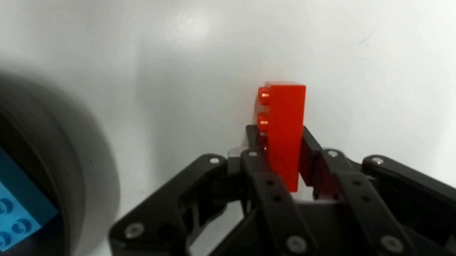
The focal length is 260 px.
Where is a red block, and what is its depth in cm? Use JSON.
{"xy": [286, 131], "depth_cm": 14.8}
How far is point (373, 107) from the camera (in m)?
0.182
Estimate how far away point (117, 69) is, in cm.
16.4
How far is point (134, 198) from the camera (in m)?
0.188
